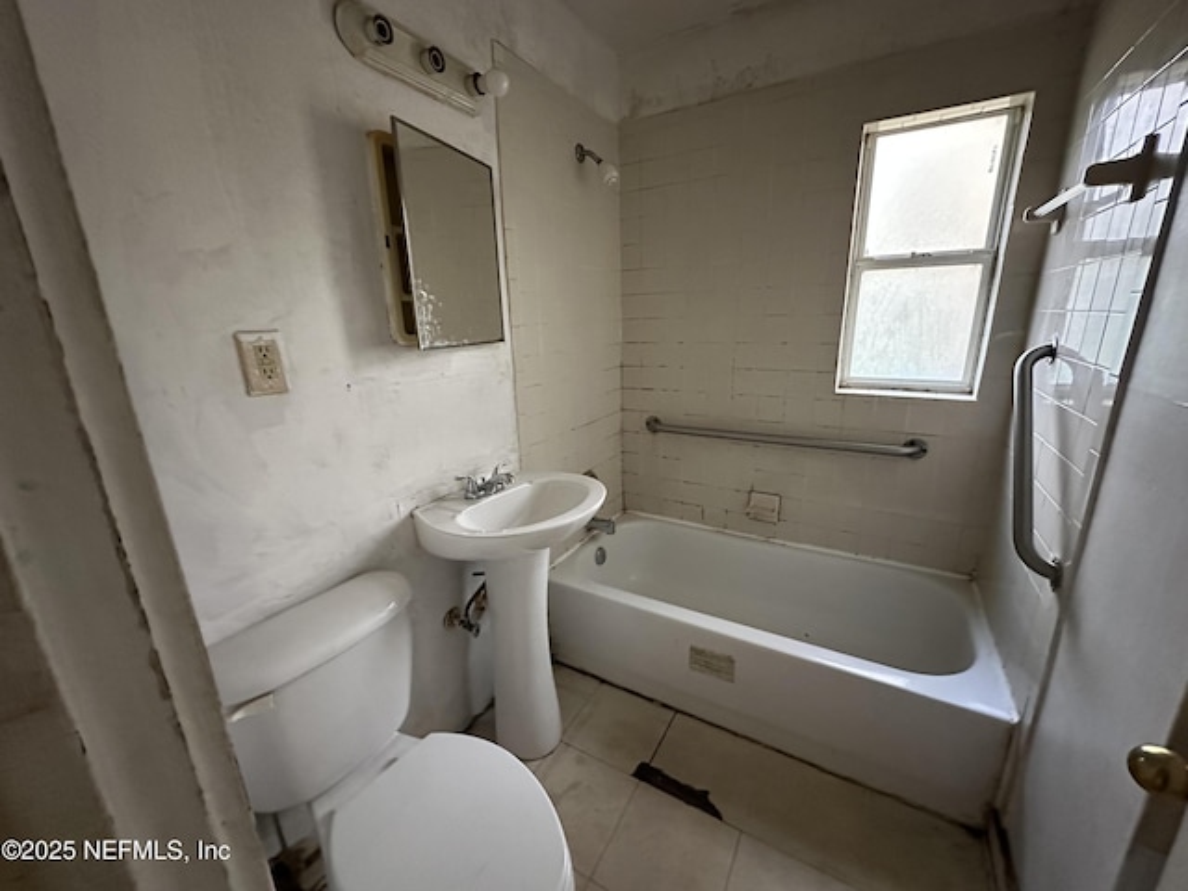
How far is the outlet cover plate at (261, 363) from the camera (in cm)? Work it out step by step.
Edge pixels: (256, 330), (267, 396)
Real size: about 13.4 cm
Size in pixels = sqrt((267 - 256)^2 + (396 - 330)^2) = 67 px
Focal length: about 470 px
Depth = focal length * real size / size in pixels = 470 * 13.4 / 67 = 94.0 cm
